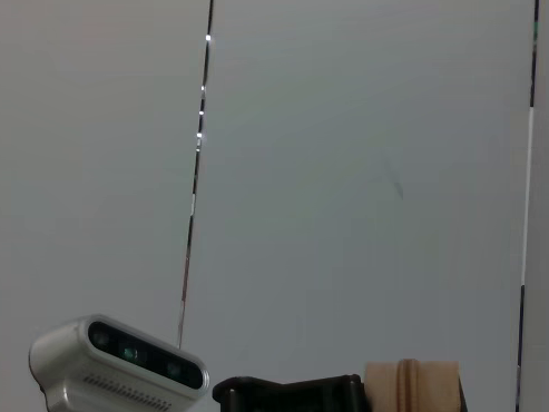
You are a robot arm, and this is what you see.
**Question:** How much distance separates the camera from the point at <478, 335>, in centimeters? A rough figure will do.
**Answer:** About 82 centimeters

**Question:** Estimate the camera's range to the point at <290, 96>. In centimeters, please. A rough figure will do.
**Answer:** About 80 centimeters

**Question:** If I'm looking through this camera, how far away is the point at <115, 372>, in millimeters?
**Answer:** About 362 millimeters

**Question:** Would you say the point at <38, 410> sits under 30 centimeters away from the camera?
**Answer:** No

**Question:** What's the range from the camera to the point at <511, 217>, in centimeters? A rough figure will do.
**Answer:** About 84 centimeters

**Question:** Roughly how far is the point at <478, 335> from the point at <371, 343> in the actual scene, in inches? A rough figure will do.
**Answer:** About 5 inches

